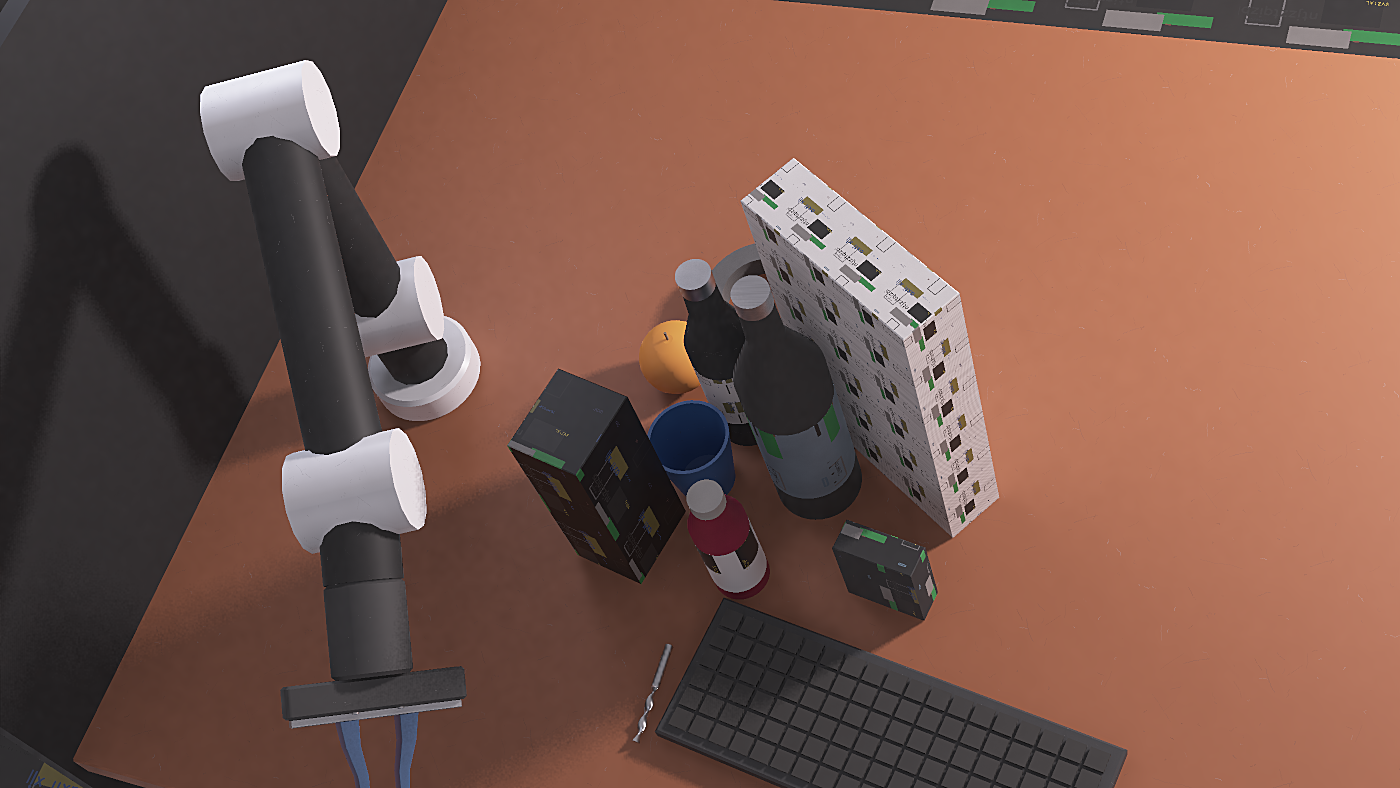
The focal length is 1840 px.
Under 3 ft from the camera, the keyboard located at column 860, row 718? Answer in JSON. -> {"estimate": false}
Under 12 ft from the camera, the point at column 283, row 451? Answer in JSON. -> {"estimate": true}
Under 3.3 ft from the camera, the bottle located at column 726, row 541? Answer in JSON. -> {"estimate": false}
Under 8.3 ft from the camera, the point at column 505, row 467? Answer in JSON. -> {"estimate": true}
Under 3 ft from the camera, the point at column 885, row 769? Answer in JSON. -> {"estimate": false}
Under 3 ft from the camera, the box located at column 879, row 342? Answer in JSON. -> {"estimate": false}
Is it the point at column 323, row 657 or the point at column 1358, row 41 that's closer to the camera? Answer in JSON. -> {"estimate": "point at column 323, row 657"}
